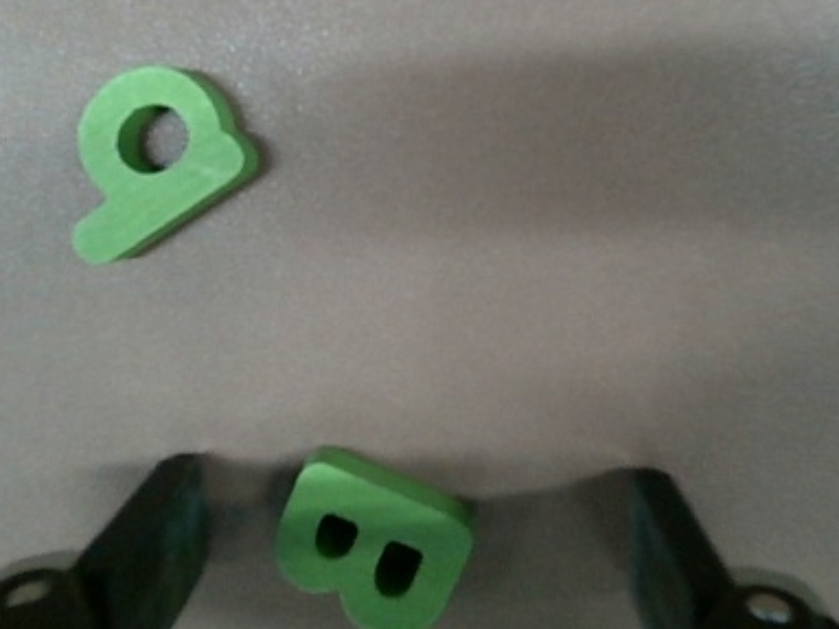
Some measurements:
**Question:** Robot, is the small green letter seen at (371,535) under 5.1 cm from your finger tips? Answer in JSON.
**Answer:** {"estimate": true}

